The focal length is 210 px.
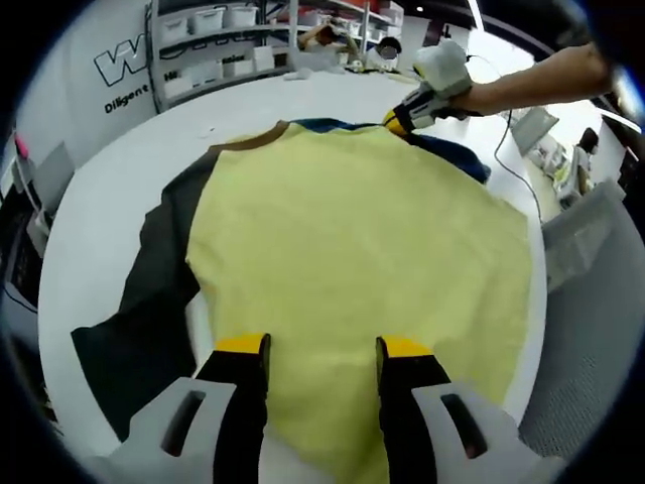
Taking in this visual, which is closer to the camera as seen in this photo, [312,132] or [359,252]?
[359,252]

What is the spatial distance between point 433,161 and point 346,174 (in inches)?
5.81

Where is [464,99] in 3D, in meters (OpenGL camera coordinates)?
(0.191, 0.197, -0.201)

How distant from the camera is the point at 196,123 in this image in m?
0.387

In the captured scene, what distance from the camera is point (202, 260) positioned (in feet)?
0.466

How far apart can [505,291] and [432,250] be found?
8.8 centimetres

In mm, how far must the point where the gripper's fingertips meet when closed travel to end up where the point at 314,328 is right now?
5

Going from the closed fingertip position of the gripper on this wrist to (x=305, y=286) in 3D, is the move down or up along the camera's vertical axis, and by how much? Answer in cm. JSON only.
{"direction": "up", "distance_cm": 2.0}

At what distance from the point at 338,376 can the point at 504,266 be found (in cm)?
19.1

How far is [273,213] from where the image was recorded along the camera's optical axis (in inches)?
7.30

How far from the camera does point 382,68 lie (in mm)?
1116

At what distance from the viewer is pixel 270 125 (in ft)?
1.109

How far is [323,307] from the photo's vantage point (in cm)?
13.4

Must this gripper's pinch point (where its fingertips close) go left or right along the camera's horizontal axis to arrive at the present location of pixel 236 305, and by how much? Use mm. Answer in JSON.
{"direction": "left", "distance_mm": 55}

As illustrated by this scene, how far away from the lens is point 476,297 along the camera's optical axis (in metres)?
0.140

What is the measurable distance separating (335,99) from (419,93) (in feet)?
1.002

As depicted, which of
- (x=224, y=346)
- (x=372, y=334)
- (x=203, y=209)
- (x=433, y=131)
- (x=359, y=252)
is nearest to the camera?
(x=224, y=346)

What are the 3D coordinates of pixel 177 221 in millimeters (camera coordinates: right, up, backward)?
(-143, 20, -170)

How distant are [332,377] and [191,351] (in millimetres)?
93

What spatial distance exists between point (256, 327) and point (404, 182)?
21.5 cm

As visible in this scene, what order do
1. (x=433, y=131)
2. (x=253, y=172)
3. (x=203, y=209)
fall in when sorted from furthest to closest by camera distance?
1. (x=433, y=131)
2. (x=253, y=172)
3. (x=203, y=209)

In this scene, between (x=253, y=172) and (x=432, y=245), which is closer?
(x=432, y=245)

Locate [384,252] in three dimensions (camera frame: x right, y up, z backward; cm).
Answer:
(4.6, -0.9, -16.6)

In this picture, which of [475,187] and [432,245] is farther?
[475,187]

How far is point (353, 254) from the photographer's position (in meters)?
0.163

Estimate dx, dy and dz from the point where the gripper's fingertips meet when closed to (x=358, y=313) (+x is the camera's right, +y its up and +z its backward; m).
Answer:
(0.023, 0.004, -0.008)

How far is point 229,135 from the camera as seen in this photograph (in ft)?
1.033
